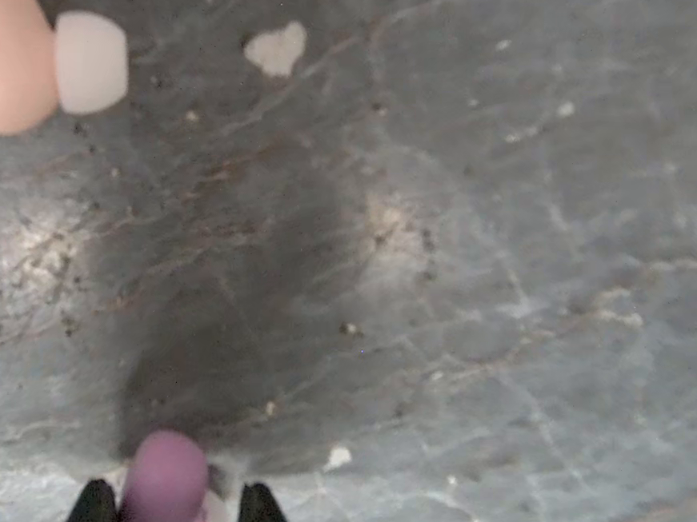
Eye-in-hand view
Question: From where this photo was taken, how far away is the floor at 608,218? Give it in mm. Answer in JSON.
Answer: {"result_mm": 97}

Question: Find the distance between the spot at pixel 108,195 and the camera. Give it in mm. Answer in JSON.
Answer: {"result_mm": 77}

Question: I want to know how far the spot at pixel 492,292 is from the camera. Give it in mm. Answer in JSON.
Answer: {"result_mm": 99}

